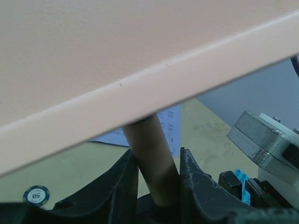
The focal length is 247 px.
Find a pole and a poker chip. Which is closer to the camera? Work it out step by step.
Pole: at (154, 156), depth ≈ 12.3 cm
Poker chip: at (36, 194), depth ≈ 41.3 cm
Compare the depths: 12.3 < 41.3
Closer: pole
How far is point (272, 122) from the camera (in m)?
0.148
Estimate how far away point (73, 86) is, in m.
0.093
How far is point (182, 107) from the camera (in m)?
0.735
